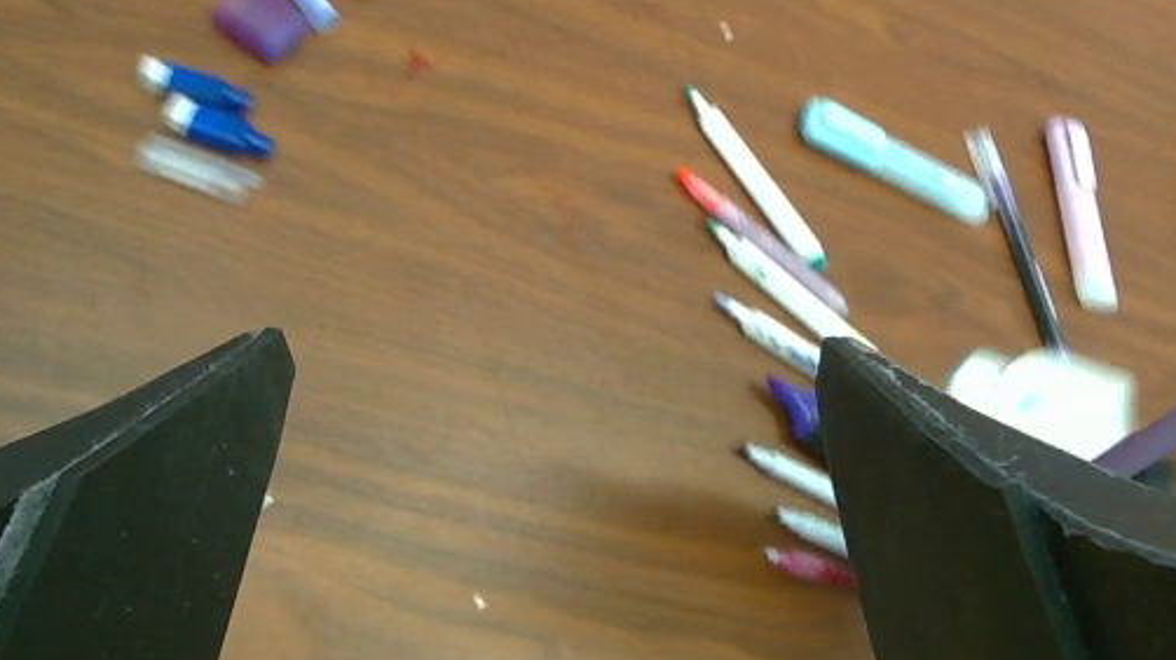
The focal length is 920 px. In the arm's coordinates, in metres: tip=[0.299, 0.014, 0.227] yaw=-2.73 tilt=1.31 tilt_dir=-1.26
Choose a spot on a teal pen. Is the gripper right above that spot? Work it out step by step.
Teal pen: pixel (891, 157)
Going straight down, the gripper lands at: (349, 511)
Gap right in the image: about 0.260 m
Gap up in the image: about 0.191 m
Image right, in the arm's axes = (cos(yaw), sin(yaw)) = (cos(-2.73), sin(-2.73)) = (-0.916, -0.400)
Image up, in the arm's axes = (-sin(yaw), cos(yaw)) = (0.400, -0.916)
Move = gap right * image right + gap up * image up = 0.260 * (-0.916, -0.400) + 0.191 * (0.400, -0.916) = (-0.162, -0.279) m
Goal = tip + move = (0.299, 0.014) + (-0.162, -0.279) = (0.137, -0.265) m
Distance to move = sqrt((-0.162)^2 + (-0.279)^2) = 0.323 m
Lined up (within 0.02 m)? 0.323 >= 0.02, so no
